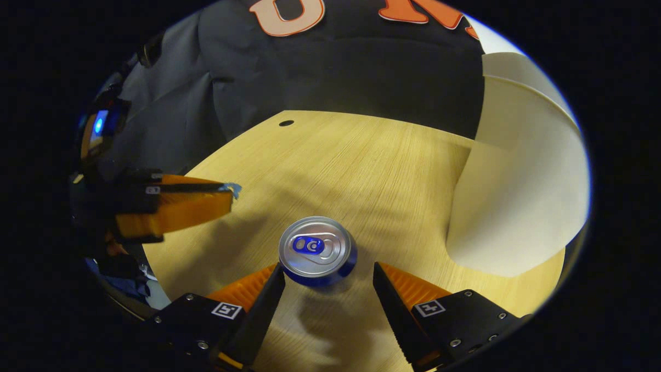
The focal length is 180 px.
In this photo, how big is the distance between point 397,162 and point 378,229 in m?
0.17

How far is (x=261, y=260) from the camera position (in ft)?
0.68

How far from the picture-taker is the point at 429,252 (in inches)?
7.48

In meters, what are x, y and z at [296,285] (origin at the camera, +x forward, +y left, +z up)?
(0.179, 0.041, -0.137)

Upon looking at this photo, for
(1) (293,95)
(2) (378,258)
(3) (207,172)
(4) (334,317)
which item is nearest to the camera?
(4) (334,317)

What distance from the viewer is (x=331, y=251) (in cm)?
12.3

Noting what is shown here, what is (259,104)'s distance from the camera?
2.030ft

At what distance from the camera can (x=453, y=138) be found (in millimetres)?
381

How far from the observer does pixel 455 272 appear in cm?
15.8

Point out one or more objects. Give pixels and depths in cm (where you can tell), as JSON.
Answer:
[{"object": "counter", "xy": [368, 166], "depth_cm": 33.2}, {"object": "pop can", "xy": [317, 251], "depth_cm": 12.3}, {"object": "bin", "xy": [522, 198]}, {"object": "blue paper", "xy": [232, 188]}]

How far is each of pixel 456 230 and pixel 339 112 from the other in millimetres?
529

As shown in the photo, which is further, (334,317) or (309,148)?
(309,148)

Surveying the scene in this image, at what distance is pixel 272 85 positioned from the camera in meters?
0.54

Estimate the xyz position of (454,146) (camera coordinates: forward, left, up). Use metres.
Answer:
(0.355, -0.315, 0.116)

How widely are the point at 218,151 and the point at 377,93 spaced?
534mm

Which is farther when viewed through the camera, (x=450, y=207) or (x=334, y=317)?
(x=450, y=207)

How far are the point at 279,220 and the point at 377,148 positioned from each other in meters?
0.27

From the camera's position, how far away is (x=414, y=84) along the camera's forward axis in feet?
1.13
